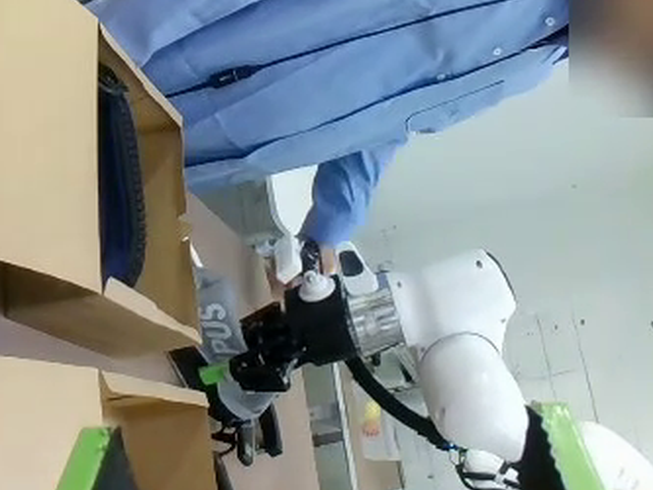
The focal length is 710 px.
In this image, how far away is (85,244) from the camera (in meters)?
0.47

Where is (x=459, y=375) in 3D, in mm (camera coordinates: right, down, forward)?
(146, 143, 761)

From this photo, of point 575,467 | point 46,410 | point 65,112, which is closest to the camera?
point 575,467

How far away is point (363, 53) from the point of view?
2.701ft

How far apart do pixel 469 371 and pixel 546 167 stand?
11.609ft

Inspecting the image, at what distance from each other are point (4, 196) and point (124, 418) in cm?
26.9

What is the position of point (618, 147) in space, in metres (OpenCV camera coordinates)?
(1.708, -0.563, 3.898)

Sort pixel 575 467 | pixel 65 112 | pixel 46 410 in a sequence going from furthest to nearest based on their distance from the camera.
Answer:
pixel 65 112, pixel 46 410, pixel 575 467

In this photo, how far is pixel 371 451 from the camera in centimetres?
228.8

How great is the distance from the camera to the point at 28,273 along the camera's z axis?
0.49 m

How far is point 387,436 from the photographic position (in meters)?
2.50

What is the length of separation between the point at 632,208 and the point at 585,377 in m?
1.10

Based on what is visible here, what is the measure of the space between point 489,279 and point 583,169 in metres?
3.58

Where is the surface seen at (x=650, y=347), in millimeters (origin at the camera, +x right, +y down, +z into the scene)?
(1830, 585, 3720)

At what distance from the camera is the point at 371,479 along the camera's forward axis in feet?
7.31

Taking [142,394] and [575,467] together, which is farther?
[142,394]

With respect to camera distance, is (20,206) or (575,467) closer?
(575,467)

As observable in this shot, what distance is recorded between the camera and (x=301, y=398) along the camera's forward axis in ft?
4.13

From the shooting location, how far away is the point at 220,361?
79.3cm

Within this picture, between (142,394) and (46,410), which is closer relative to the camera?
(46,410)

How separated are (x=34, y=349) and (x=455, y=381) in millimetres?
448

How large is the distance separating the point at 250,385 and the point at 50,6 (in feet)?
1.50

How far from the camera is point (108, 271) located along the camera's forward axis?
55.4 cm
